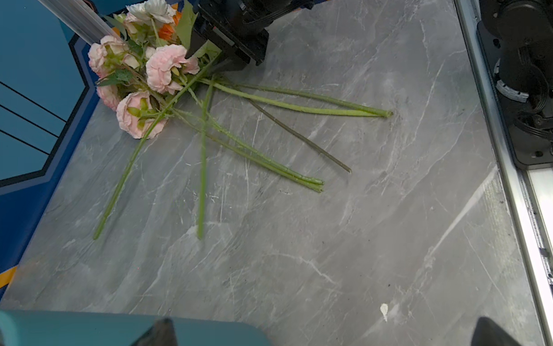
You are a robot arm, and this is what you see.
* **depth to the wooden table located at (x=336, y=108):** Not visible.
* **the loose flowers located at (x=167, y=66) / the point at (x=81, y=48) distance:** 37.2 cm.
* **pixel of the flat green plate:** No flat green plate visible.
* **distance from camera to the point at (x=189, y=218):** 44.0 cm.
